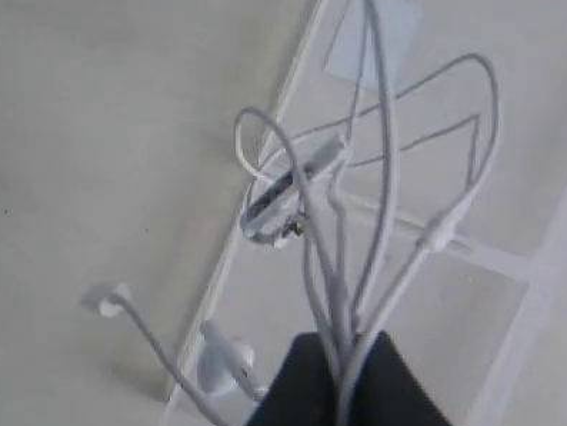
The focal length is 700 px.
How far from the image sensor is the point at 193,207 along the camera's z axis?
0.818ft

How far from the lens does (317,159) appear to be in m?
0.241

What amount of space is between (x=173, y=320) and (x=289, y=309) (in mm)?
41

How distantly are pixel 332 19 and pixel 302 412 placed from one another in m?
0.176

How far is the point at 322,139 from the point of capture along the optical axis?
0.806ft

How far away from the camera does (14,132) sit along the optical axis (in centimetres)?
24.6

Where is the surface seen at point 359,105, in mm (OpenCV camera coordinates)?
(27, -38, 244)

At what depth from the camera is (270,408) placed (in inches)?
3.65

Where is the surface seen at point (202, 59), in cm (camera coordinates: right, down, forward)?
(-2.8, -5.3, 24.2)

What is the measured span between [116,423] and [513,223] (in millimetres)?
160

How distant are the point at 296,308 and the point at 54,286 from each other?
0.085 m

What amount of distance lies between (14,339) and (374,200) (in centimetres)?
13.5

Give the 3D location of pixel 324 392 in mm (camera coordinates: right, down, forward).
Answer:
(6, 24, 96)

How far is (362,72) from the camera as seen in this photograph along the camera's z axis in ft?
0.796

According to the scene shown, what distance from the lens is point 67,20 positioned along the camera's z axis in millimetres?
241

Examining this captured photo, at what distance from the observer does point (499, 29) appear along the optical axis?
0.240 metres

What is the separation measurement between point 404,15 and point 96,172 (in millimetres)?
119

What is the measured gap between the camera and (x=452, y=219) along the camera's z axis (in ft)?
0.821
